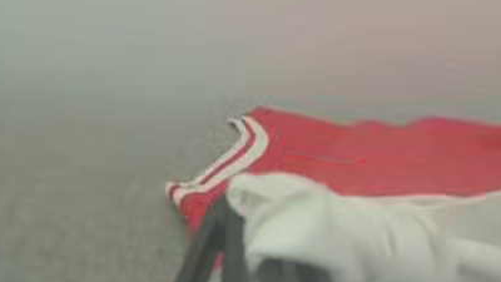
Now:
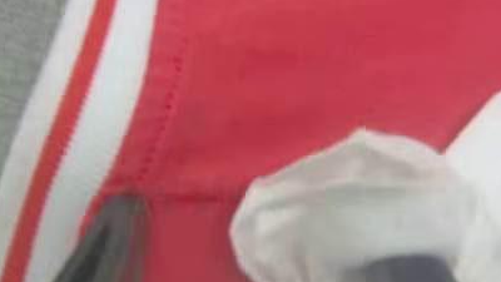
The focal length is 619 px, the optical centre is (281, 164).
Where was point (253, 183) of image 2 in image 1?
moved
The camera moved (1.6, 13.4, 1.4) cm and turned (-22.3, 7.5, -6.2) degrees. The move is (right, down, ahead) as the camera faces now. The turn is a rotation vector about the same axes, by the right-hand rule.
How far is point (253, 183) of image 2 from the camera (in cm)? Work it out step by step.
Same point in image 1: it moved, so can't triangulate
Estimated depth ≈ 10.7 cm
